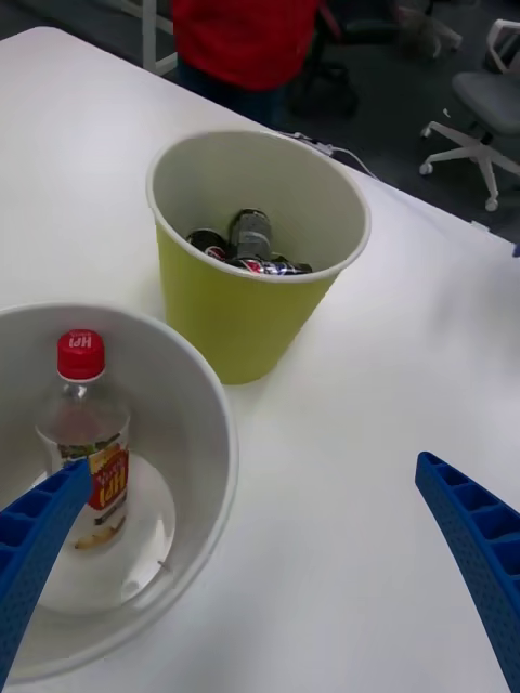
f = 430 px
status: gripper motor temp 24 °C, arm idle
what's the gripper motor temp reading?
24 °C
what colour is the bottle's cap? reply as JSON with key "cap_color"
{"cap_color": "red"}
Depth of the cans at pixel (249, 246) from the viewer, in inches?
18 inches.
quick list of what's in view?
Two bins on a white table, a bottle in one and cans in the other, blue gripper fingers, office chairs and a person in the background.
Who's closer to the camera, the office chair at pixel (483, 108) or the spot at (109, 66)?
The spot at (109, 66).
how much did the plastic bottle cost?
Can't tell from a photo.
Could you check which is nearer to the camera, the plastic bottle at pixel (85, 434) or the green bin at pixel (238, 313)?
The plastic bottle.
